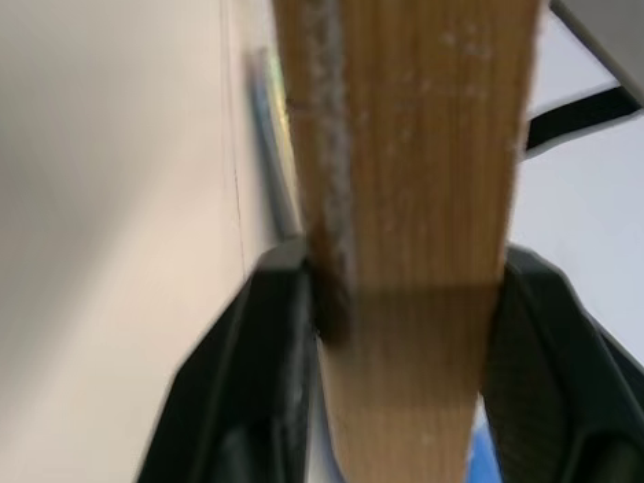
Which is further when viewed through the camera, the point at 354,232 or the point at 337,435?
the point at 337,435

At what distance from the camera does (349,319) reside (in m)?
0.08

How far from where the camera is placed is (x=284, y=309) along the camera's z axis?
70 mm

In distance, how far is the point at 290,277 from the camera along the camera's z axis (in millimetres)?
76

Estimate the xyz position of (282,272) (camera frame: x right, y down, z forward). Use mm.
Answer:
(-6, 4, 77)

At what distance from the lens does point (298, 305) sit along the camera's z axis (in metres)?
0.07

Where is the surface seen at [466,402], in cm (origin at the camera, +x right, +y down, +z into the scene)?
(2.6, 2.8, 9.7)

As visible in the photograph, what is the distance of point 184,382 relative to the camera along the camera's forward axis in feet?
0.22

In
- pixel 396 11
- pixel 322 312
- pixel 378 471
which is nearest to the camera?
pixel 396 11

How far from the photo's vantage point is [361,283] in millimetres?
78

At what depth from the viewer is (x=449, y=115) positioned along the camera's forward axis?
0.208 feet

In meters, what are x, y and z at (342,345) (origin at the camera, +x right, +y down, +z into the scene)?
(0.003, 0.016, 0.088)

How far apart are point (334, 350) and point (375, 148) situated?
3.8 centimetres

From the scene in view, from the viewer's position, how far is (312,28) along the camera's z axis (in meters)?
0.06

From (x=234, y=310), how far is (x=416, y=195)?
0.03 metres

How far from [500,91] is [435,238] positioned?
0.82 inches

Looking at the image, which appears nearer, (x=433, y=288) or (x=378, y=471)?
(x=433, y=288)

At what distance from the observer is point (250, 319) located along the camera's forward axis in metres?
0.07

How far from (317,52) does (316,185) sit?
0.67 inches

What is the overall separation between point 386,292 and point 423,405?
0.03 metres

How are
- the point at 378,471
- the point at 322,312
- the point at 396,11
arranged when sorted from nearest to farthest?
the point at 396,11 → the point at 322,312 → the point at 378,471

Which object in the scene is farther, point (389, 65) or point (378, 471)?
point (378, 471)
